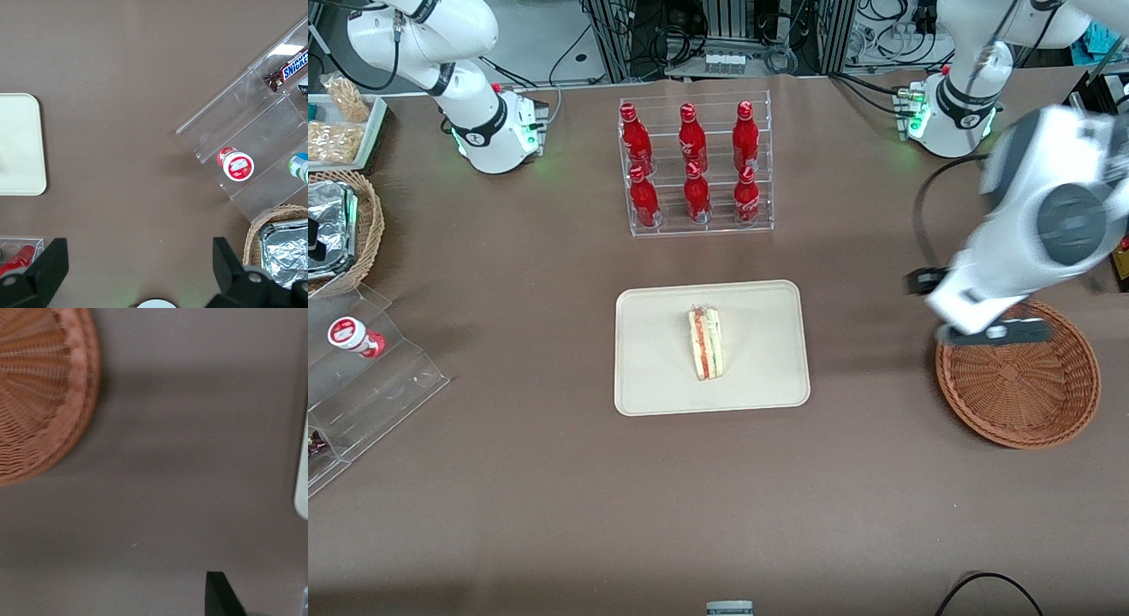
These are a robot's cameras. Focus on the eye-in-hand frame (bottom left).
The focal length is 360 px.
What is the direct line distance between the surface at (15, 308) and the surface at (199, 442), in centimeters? The distance is about 27cm.
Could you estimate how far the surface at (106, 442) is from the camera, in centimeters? The camera is 46cm from the surface at (106, 442).
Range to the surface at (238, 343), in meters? Its depth is about 0.41m.
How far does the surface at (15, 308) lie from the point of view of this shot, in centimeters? Depth: 38cm.
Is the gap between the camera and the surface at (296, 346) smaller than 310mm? no
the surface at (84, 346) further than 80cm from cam no
